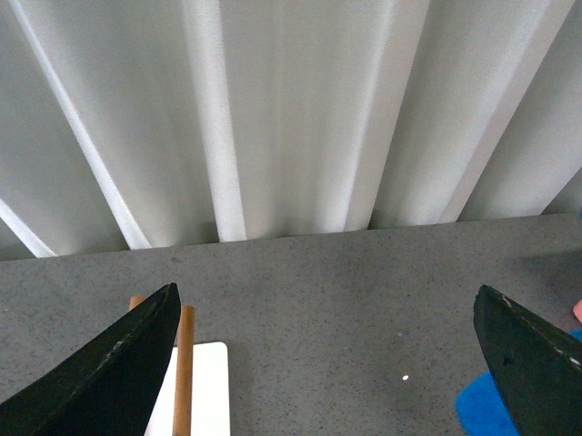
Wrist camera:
1. Which of these two is further from the camera: pixel (199, 232), pixel (96, 184)?
Pixel (199, 232).
2. depth of pixel (141, 199)
479mm.
3. Quick sanity check: pixel (498, 137) more than 300mm out from the camera?
Yes.
4. Is pixel (391, 411) or is pixel (119, 285) the farther one from the camera?
Pixel (119, 285).
5. From pixel (119, 285), how far is pixel (96, 184)?
147mm.
6. Estimate the distance from the camera to pixel (536, 304).
504mm.
